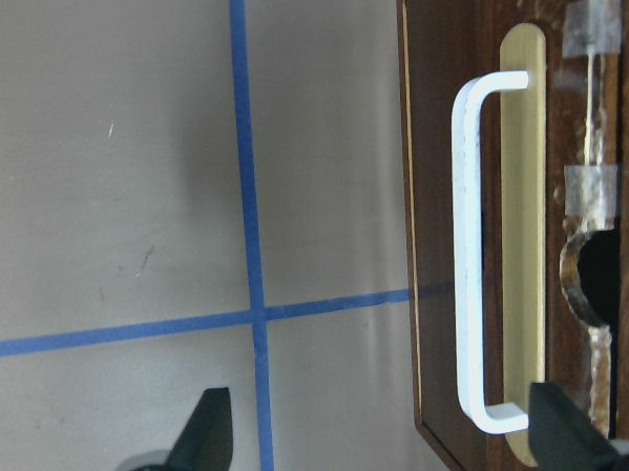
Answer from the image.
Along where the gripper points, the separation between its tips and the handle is 2.7 in.
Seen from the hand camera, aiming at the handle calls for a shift down.
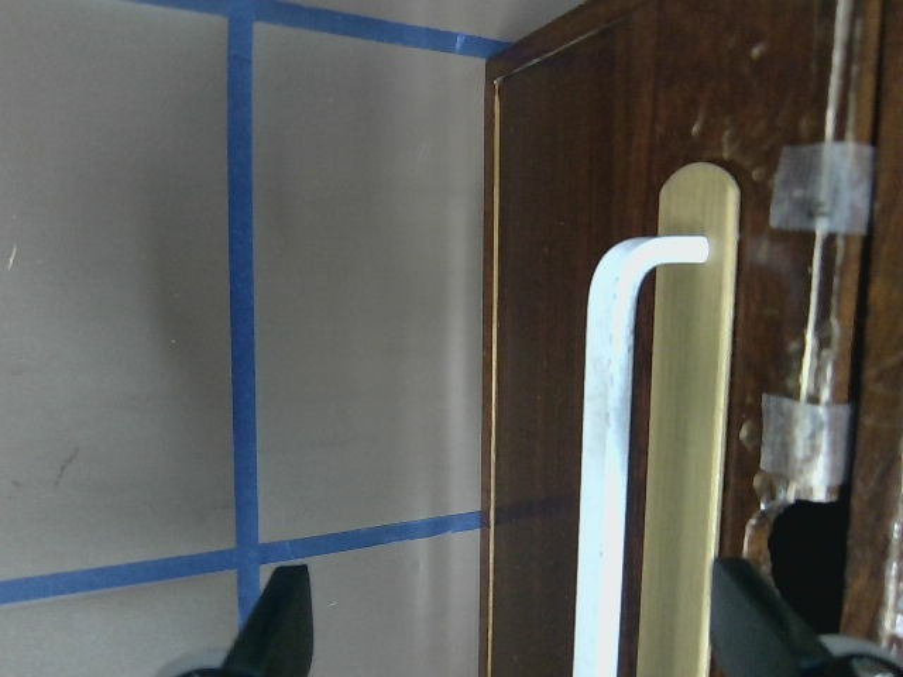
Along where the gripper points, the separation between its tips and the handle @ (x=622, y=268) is 1.0 in.
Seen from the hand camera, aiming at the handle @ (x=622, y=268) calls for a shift up.
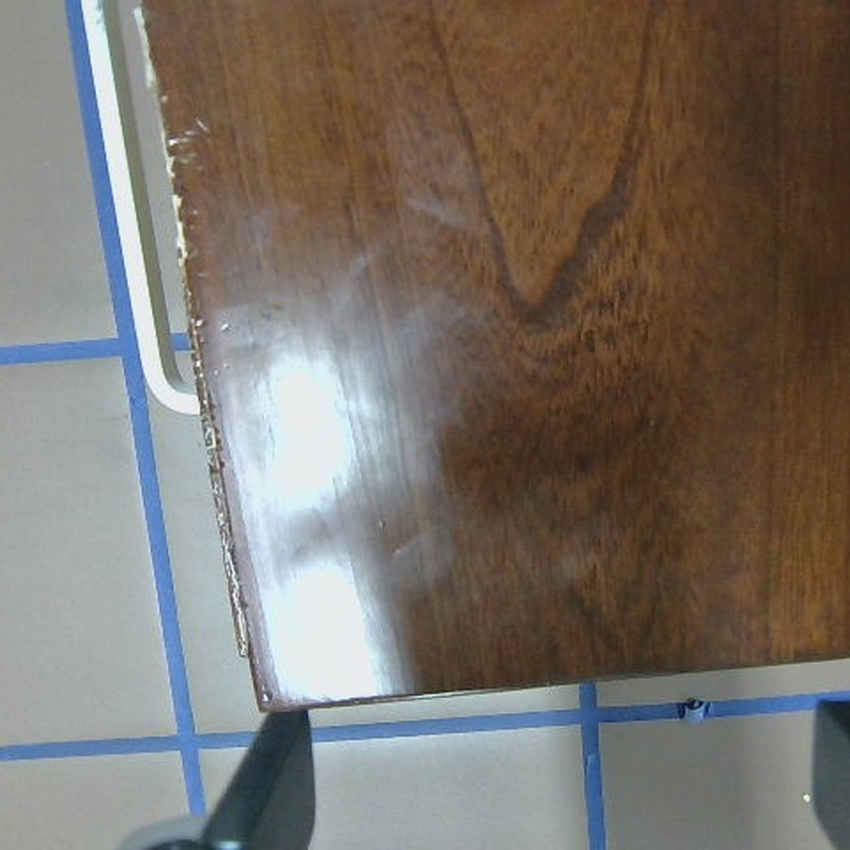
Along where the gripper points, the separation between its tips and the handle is 5.7 in.
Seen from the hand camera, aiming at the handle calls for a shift up.
